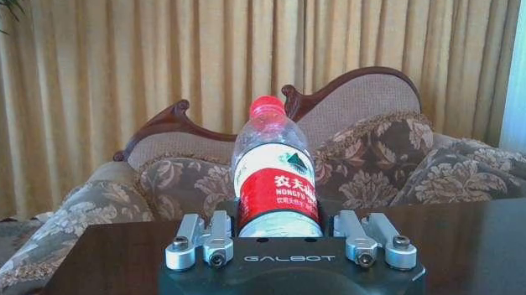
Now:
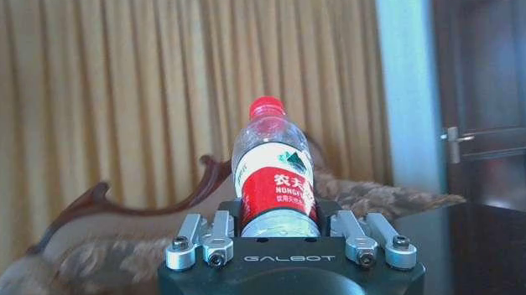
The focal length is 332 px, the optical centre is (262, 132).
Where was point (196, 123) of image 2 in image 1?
[281, 50]
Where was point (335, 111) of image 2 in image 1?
[441, 53]
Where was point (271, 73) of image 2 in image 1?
out of view
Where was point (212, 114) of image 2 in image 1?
[299, 41]
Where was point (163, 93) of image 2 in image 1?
[249, 13]
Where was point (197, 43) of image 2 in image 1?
out of view
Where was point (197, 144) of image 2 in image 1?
[280, 73]
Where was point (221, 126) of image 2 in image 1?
[307, 56]
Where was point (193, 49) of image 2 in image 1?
out of view
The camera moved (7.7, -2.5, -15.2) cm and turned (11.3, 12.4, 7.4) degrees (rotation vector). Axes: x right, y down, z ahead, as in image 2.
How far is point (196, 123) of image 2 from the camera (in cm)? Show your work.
In image 1: (281, 50)
Lens distortion: small
With the camera's turn undone = (281, 50) rotated by (-11.3, -12.4, -7.4) degrees = (203, 119)
Shift in x = 203 − 196 = 7 px, too small to triangulate
Depth by eye ≈ 241.8 cm
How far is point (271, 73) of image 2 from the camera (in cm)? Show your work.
In image 1: out of view, so can't triangulate
Depth by eye ≈ 274.6 cm
